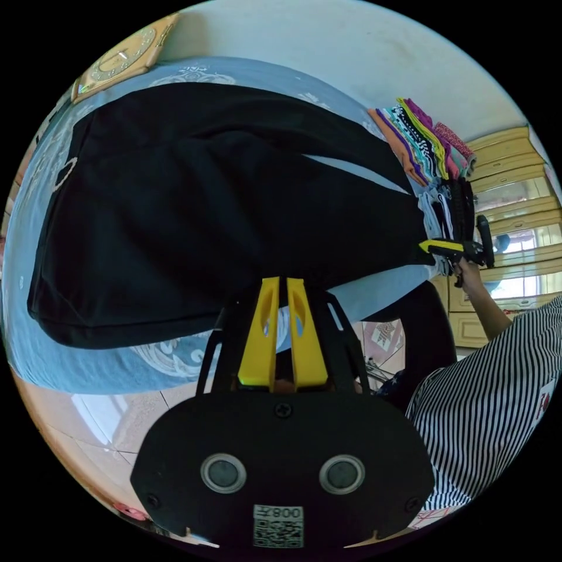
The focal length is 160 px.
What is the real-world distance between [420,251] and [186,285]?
67.5 cm

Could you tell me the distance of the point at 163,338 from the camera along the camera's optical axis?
0.160 meters

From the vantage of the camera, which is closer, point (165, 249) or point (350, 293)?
point (165, 249)

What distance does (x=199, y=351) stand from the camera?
18.3cm

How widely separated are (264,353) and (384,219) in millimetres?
452

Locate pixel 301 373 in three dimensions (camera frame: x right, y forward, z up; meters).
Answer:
(0.008, 0.064, -0.037)

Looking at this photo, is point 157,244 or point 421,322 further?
point 421,322

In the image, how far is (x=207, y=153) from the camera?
17.8 cm

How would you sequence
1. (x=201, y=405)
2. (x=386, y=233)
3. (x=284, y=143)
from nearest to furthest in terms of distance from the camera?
(x=201, y=405), (x=284, y=143), (x=386, y=233)

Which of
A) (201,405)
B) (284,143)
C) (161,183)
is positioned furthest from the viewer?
(284,143)

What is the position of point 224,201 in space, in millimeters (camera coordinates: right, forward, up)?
(-78, 197, 114)

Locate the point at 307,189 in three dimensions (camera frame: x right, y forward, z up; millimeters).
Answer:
(44, 260, 170)

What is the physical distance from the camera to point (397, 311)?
22.00 inches

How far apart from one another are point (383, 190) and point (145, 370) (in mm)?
658

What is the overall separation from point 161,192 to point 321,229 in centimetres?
25.2

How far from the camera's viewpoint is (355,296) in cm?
30.8

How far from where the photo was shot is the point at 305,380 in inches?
2.43

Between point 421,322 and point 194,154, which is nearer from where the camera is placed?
point 194,154

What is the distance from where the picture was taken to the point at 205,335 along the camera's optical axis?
0.616ft

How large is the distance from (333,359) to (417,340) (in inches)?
22.40

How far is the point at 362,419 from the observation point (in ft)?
0.138

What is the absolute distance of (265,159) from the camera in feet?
0.711

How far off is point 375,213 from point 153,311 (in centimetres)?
47.6
